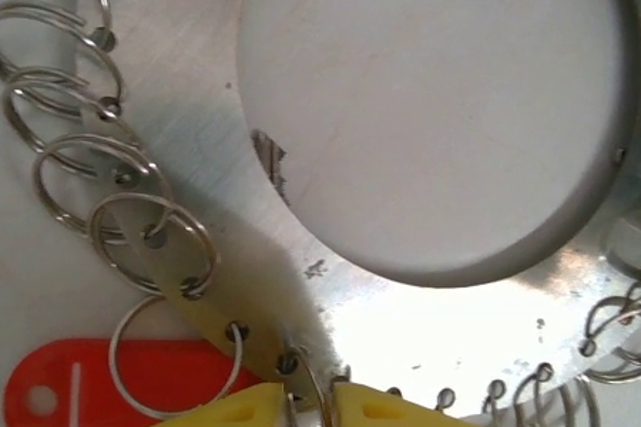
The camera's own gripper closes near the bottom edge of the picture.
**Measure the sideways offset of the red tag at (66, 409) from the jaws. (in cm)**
4.3 cm to the left

